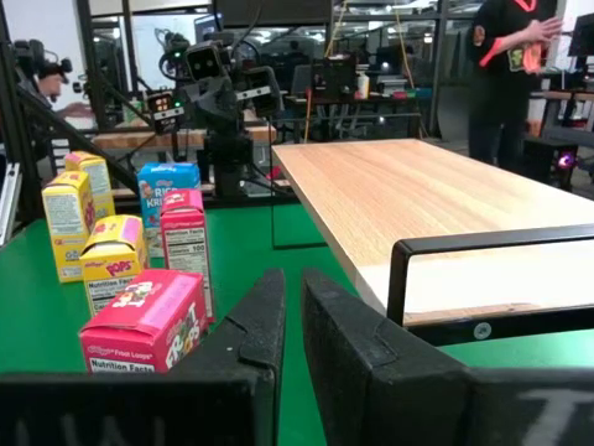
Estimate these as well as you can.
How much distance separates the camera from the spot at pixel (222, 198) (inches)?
approx. 28.8 inches
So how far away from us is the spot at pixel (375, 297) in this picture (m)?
approx. 0.186 meters
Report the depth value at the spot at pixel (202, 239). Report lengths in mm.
approx. 393 millimeters
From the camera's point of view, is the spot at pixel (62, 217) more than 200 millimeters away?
yep
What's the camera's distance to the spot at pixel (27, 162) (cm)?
approx. 66.5 centimeters
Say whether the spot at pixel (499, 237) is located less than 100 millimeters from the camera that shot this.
nope
